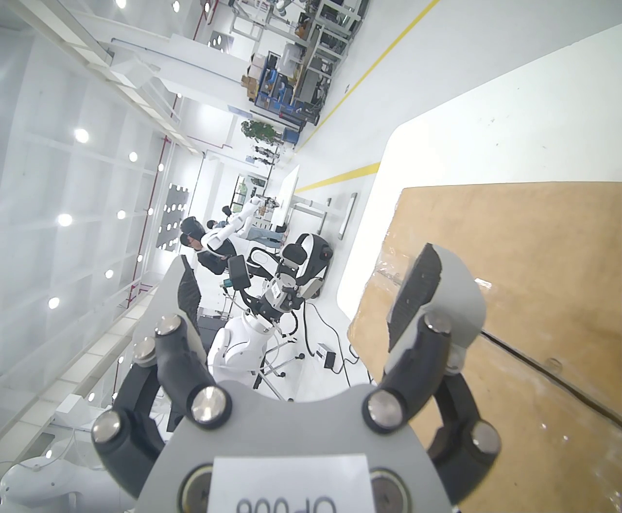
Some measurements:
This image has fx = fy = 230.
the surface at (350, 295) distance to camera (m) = 0.70
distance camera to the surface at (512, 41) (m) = 0.96
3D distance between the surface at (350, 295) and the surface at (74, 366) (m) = 6.56
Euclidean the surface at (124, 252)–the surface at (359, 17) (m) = 6.80
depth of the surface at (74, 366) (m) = 4.47
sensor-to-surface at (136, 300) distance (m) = 6.38
